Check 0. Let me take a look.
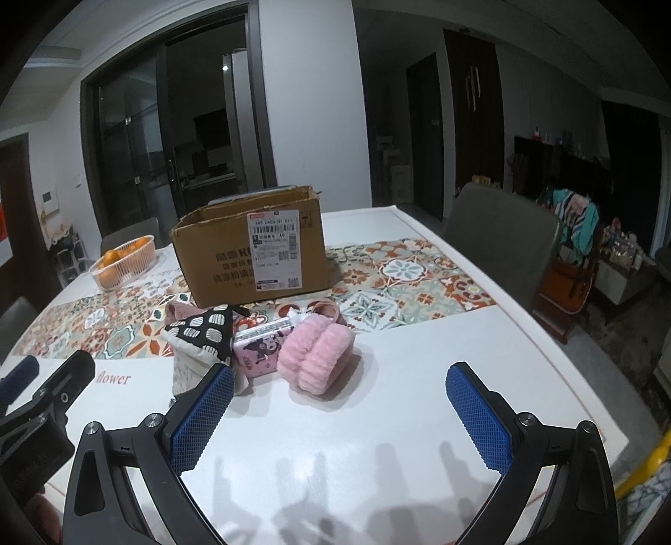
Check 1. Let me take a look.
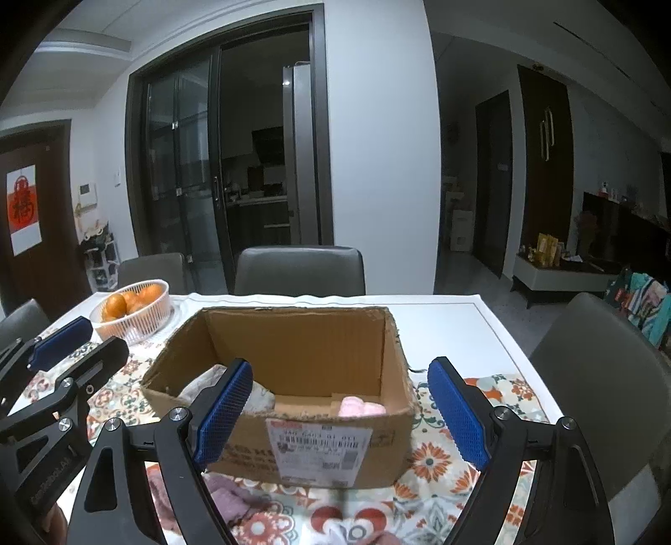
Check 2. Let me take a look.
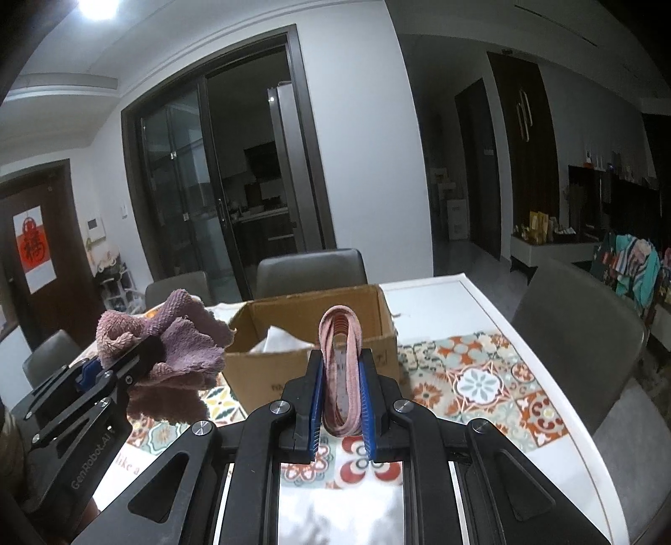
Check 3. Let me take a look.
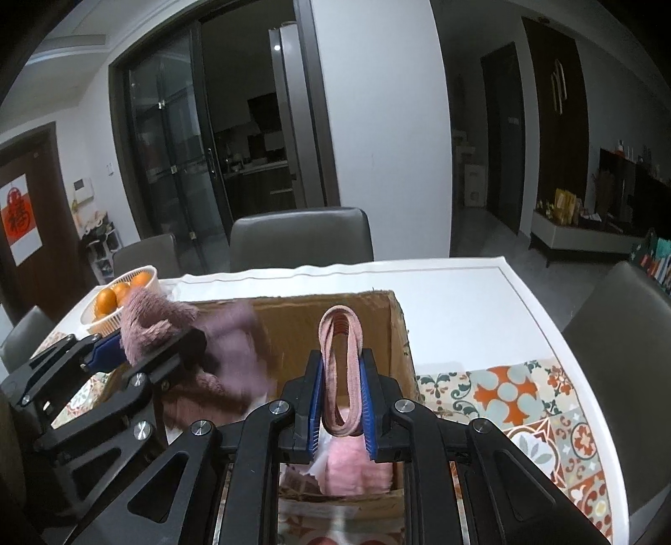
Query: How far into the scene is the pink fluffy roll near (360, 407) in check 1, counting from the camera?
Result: 0.26 m
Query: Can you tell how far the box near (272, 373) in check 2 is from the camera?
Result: 0.30 m
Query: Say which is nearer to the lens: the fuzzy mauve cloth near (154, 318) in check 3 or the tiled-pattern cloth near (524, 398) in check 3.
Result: The fuzzy mauve cloth
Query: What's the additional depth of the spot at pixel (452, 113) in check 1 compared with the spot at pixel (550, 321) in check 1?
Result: 1.08 m
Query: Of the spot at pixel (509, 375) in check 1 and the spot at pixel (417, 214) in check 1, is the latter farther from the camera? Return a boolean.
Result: True
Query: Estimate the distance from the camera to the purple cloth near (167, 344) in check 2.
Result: 0.14 m
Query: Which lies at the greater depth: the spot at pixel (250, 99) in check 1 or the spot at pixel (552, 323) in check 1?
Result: The spot at pixel (250, 99) in check 1
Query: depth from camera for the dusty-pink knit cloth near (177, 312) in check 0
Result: 0.31 m
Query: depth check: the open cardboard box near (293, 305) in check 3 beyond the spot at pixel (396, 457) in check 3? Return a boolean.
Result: True
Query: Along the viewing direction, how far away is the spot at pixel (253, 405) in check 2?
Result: 0.33 m
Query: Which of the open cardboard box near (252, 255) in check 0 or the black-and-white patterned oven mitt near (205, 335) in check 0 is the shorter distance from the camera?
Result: The black-and-white patterned oven mitt
